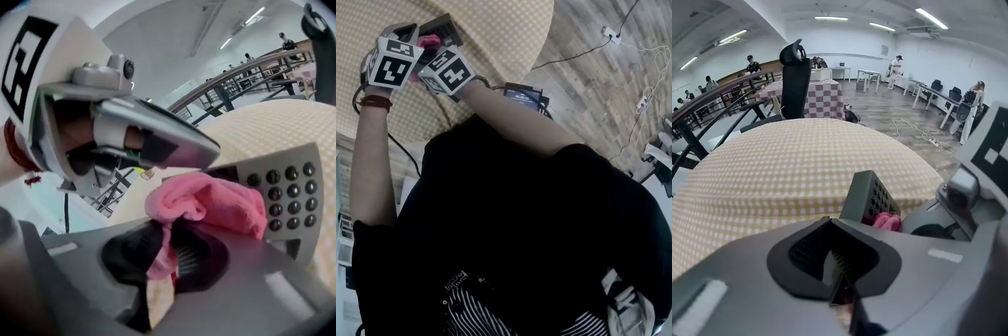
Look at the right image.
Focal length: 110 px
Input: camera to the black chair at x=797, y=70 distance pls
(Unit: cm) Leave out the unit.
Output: 62.8
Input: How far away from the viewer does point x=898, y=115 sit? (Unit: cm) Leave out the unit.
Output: 281.5
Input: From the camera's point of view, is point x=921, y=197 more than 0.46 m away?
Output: no
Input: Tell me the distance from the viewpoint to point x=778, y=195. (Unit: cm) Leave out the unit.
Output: 23.8
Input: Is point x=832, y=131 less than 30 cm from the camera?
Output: no
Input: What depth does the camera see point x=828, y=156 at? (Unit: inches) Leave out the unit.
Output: 13.5
